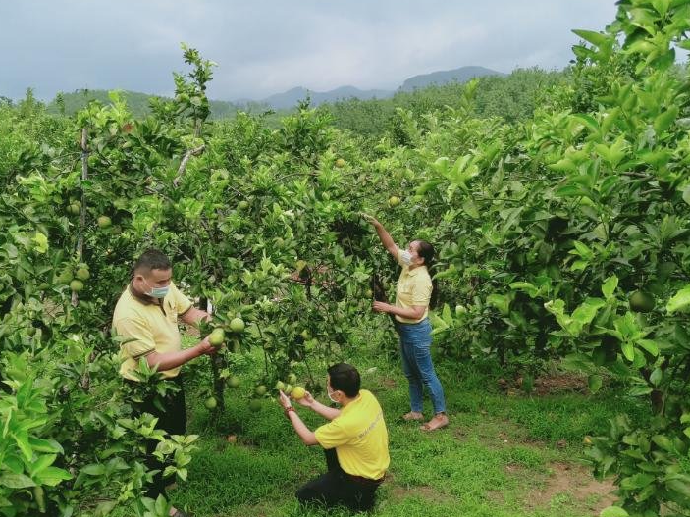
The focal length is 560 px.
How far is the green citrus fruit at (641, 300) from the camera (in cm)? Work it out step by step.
Edge pixels: (628, 301), (654, 301)
Real size ~ 8.8 cm
Apparent size = 654 - 628 = 26 px
Depth = focal length * real size / apparent size = 560 * 8.8 / 26 = 189.5 cm
